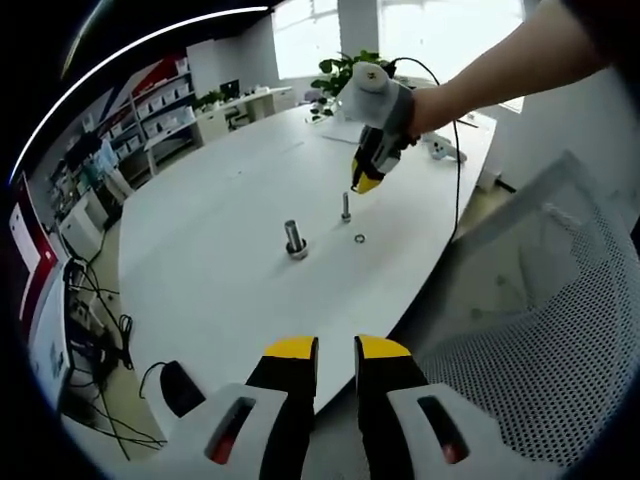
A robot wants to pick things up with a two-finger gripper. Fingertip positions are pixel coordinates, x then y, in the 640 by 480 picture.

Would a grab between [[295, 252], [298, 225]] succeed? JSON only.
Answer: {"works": true}

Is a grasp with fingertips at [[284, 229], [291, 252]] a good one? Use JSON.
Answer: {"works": true}

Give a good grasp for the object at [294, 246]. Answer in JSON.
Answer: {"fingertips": [[282, 243], [305, 233]]}

